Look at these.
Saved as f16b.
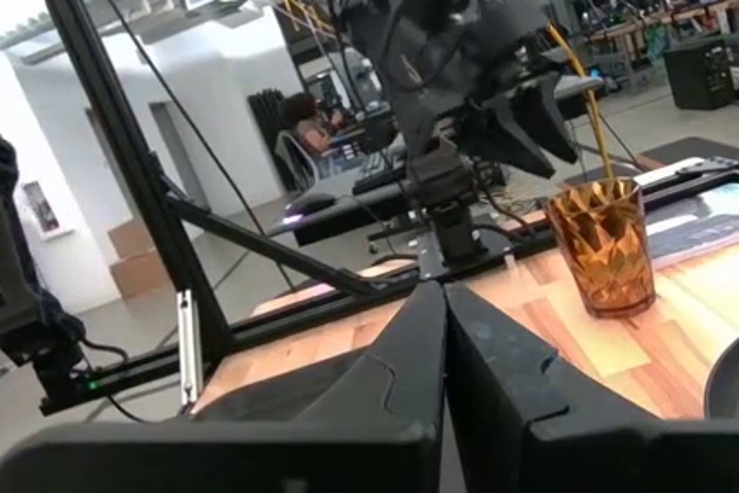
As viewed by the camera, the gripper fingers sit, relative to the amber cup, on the left.
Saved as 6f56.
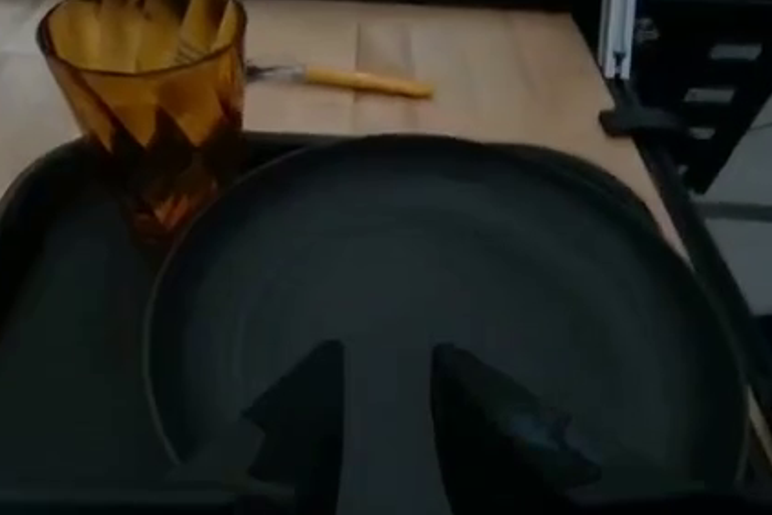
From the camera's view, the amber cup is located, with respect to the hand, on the left.
